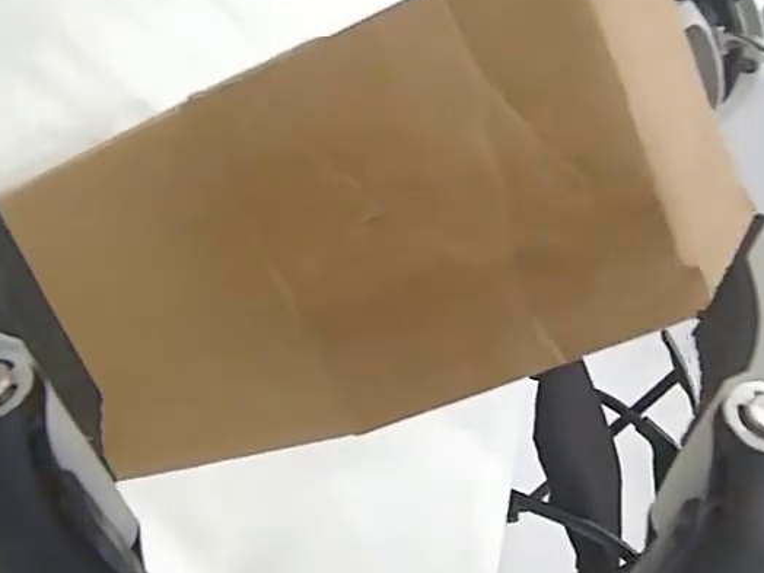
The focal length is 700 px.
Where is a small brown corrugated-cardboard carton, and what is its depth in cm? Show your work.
Location: (489, 184)
Opposite edges: (310, 43), (463, 396)
Apparent size = √((463 - 310)² + (396 - 43)²) = 385 px
True size ≈ 7.7 cm
Distance from the camera = focal length × true size / apparent size = 700 × 7.7 / 385 = 14.0 cm
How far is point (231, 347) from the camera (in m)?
0.15
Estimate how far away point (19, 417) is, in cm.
7.3
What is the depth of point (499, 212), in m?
0.13
